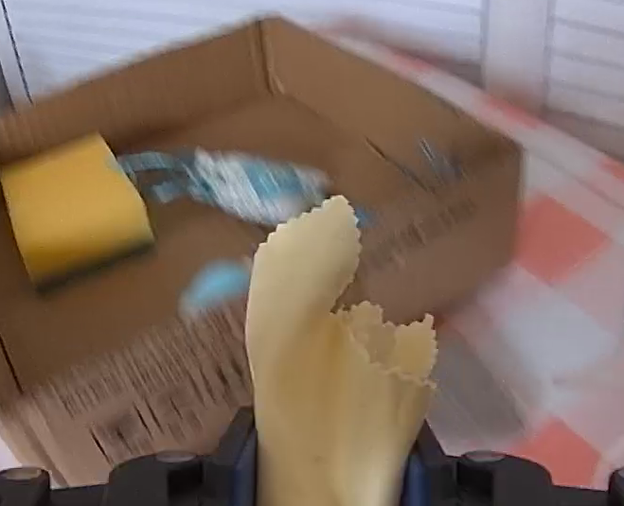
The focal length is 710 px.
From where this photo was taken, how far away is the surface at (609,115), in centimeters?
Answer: 48.4 centimeters
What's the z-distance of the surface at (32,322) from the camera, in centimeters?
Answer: 33.6 centimeters
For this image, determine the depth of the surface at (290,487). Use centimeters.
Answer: 12.0 centimeters
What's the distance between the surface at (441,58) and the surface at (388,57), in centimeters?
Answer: 5.0 centimeters
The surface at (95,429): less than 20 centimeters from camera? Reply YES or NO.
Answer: NO
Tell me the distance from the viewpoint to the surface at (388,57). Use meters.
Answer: 0.565 meters
